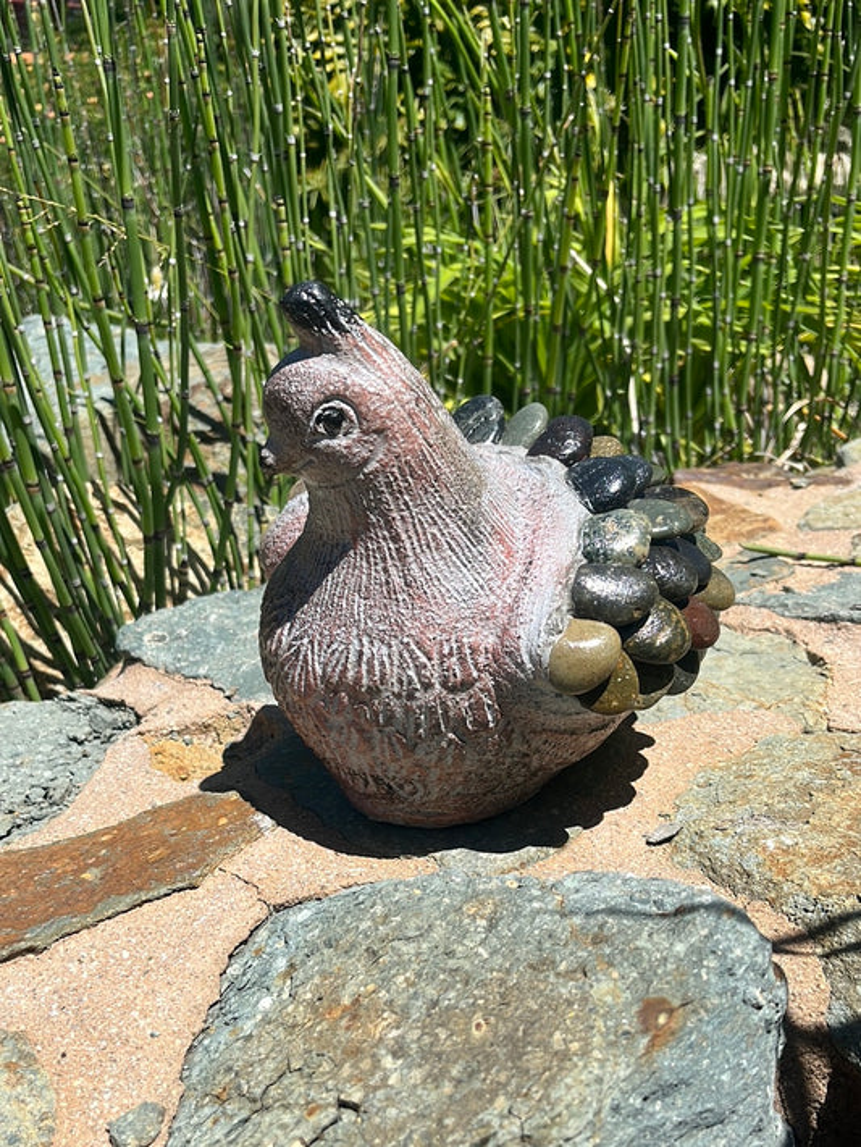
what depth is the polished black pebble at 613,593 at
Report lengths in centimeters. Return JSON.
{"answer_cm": 100.7}
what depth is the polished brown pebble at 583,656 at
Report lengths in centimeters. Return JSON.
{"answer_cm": 98.8}
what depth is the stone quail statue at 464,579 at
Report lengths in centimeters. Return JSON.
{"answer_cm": 101.0}
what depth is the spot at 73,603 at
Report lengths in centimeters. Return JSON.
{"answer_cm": 145.6}
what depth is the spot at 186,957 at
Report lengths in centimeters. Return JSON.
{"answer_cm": 102.4}
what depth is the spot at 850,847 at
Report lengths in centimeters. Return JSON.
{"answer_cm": 103.1}
